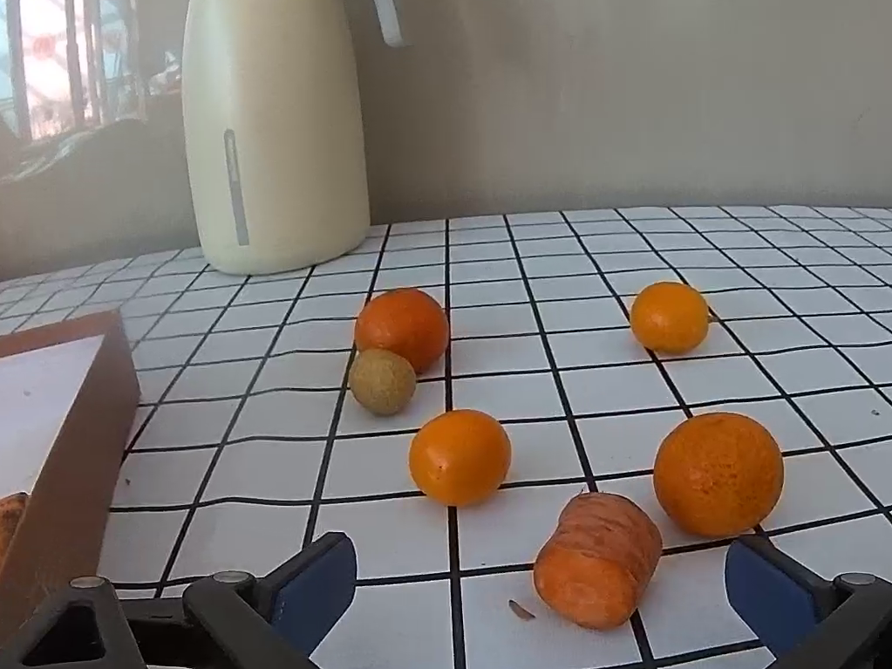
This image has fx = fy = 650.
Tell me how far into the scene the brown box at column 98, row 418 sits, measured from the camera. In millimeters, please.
About 206 mm.
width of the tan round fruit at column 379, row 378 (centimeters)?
About 3 cm across.
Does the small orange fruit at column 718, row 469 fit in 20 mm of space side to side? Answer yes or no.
No
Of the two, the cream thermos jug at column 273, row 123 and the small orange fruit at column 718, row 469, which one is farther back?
My answer is the cream thermos jug.
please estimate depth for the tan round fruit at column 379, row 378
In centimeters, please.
Depth: 25 cm.
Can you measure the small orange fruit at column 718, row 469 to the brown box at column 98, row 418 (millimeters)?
Approximately 220 mm.
